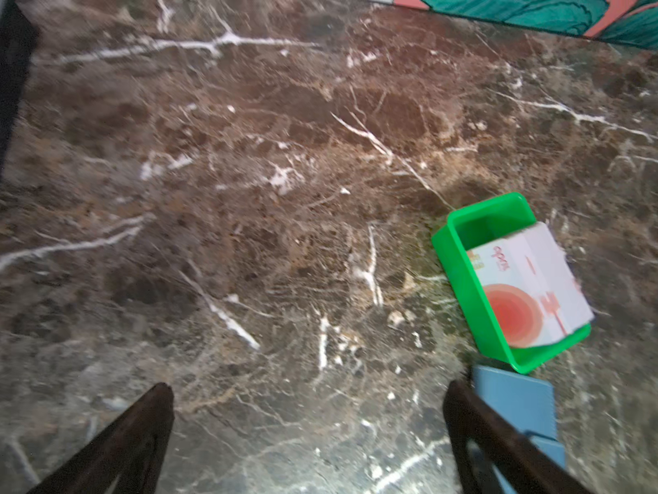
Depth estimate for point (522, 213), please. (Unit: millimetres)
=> 276 millimetres, roughly.
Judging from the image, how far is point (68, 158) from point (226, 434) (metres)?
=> That's roughly 0.240 metres.
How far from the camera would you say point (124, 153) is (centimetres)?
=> That's 22.2 centimetres.
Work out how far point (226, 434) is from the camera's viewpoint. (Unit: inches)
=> It's roughly 7.7 inches from the lens.
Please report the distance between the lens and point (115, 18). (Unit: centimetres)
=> 25.2 centimetres or so.
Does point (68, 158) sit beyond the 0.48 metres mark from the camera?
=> No.
